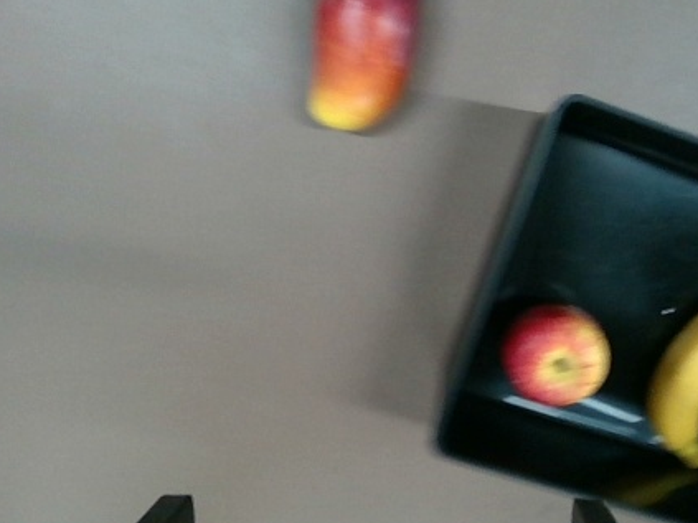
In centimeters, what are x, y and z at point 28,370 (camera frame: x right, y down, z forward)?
(-25.6, 8.8, 54.2)

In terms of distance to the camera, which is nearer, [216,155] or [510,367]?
[510,367]

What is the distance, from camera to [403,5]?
1.305 feet

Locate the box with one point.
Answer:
(499, 276)

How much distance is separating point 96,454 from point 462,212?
36.5cm

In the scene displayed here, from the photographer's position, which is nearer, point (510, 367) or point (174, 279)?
point (510, 367)

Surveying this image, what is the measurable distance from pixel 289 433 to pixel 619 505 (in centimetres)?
26.3

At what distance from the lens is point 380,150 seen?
472 millimetres

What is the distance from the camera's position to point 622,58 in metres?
0.438

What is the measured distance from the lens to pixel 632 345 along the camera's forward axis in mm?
483

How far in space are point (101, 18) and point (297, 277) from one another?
22.6 cm

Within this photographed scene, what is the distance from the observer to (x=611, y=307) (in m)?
0.479

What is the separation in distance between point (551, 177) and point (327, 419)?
26.2cm

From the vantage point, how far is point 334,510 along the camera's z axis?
1.779 feet

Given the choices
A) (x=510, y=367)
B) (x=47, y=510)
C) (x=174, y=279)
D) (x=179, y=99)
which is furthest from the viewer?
(x=47, y=510)

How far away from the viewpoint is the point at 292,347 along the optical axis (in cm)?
51.3

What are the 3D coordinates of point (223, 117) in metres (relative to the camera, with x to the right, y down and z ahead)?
(-0.089, -0.103, 0.479)

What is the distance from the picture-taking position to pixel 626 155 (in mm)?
452
